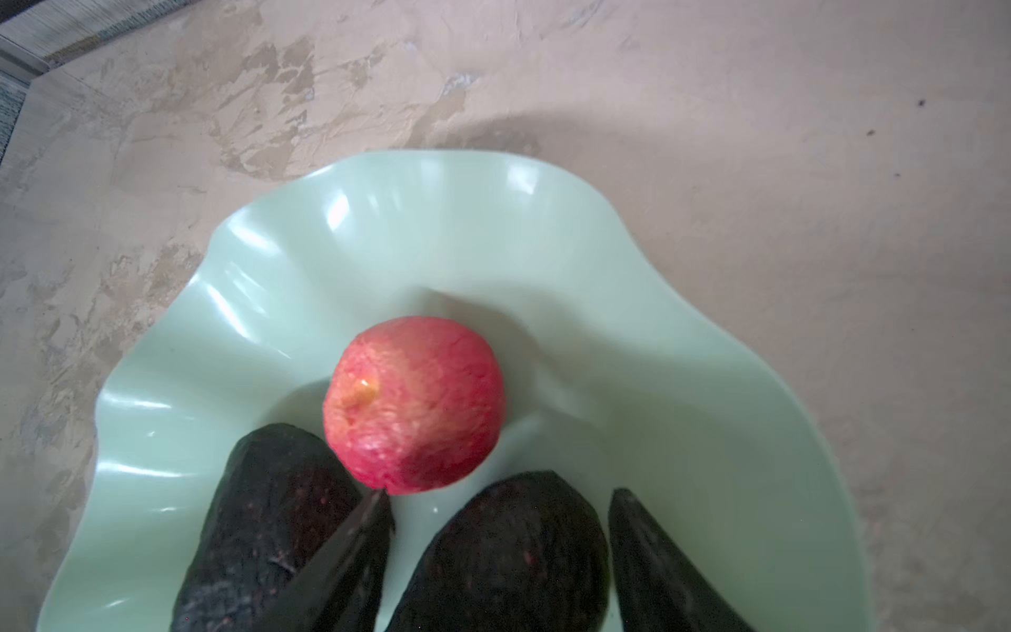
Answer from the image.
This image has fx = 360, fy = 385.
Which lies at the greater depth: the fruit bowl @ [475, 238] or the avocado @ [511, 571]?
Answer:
fruit bowl
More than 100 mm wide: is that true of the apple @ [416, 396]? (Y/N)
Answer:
N
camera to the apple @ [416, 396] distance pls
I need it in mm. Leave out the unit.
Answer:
108
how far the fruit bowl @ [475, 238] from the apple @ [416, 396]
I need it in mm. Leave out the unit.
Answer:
52
